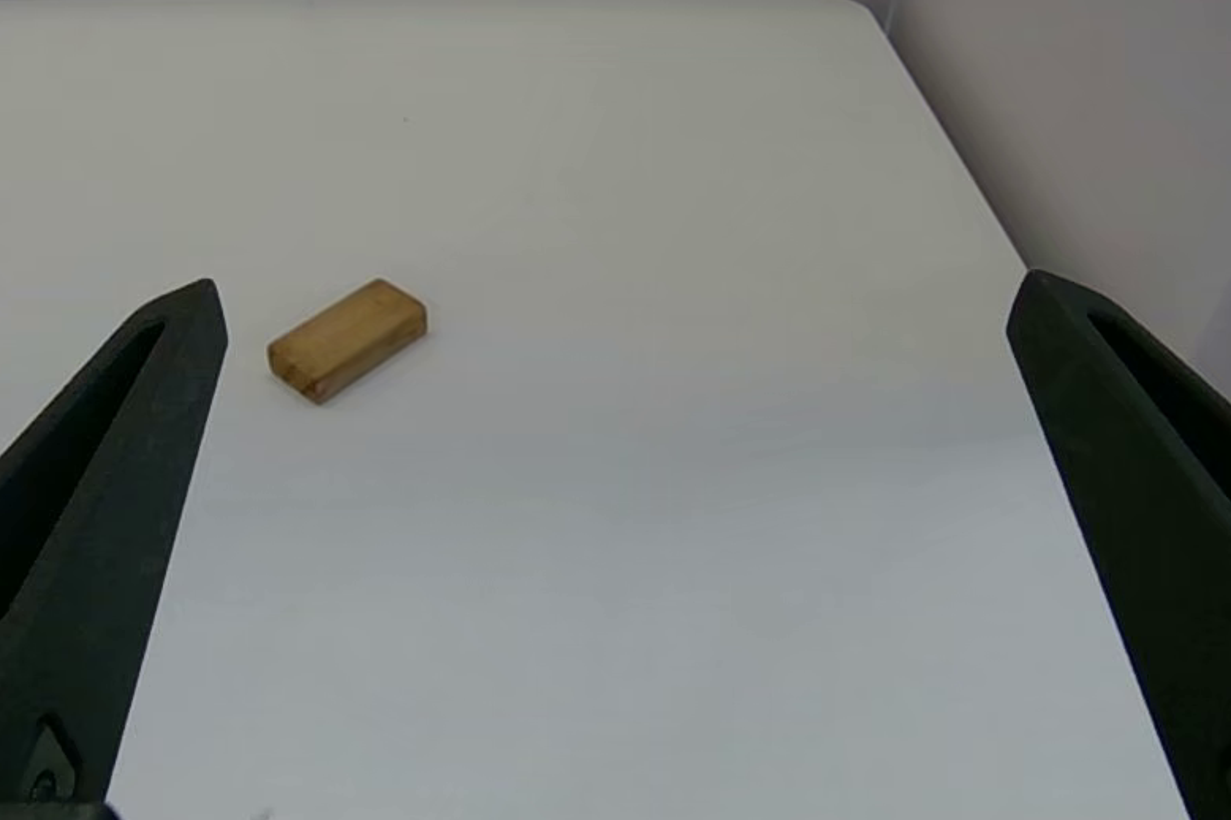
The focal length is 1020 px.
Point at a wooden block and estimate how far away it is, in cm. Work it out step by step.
Location: (366, 326)
Opposite edges: (285, 381), (409, 296)
Apparent size = sqrt((409 - 285)**2 + (381 - 296)**2) = 150 px
Actual size ~ 6.1 cm
Distance from the camera = focal length * actual size / apparent size = 1020 * 6.1 / 150 = 41.5 cm
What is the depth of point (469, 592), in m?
0.320
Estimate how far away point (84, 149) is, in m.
0.537
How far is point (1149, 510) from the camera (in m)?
0.092
